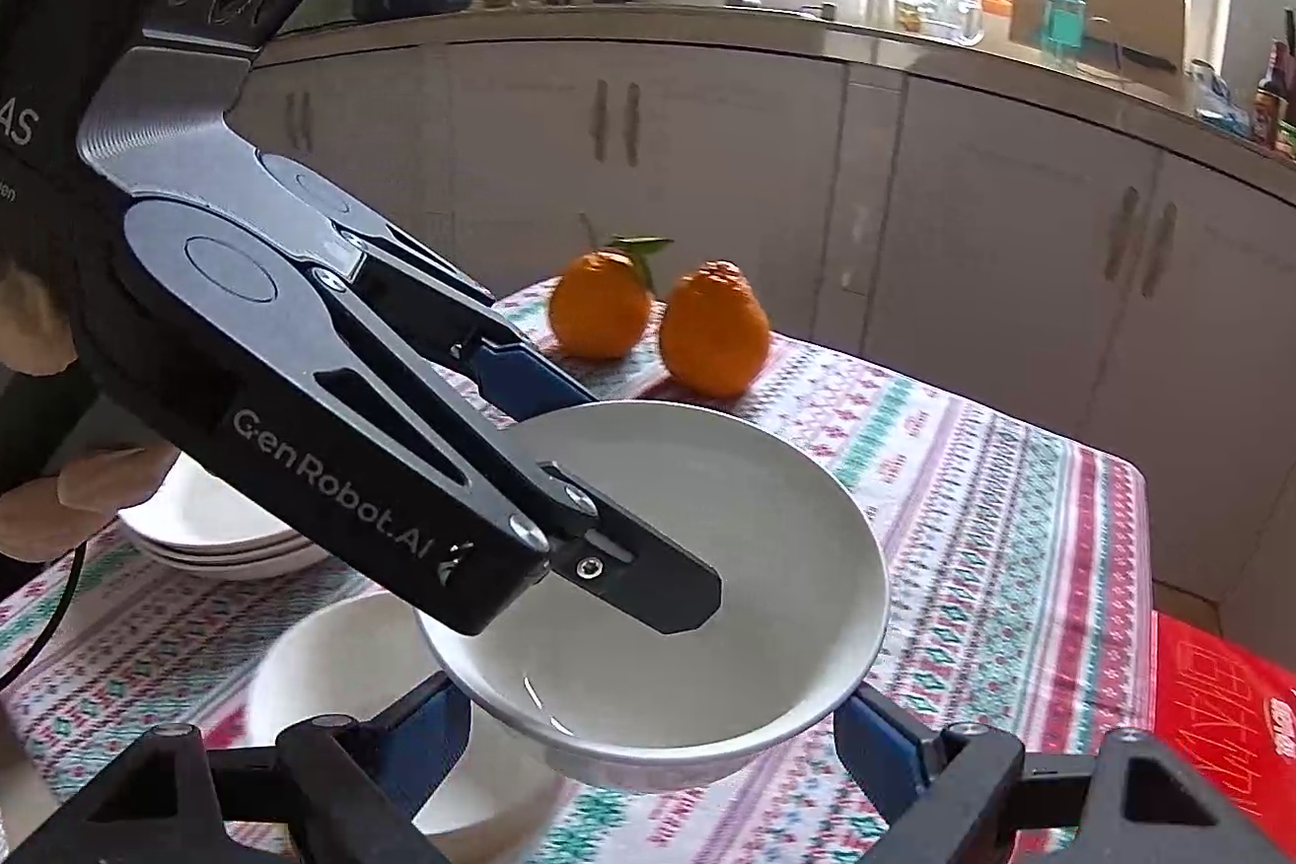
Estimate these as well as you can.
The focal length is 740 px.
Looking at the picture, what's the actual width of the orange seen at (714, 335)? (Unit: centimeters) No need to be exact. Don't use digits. eight centimetres
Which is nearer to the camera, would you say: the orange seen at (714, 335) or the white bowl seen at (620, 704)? the white bowl
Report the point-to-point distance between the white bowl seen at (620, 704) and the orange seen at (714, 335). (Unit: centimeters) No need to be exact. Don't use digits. thirty-six centimetres
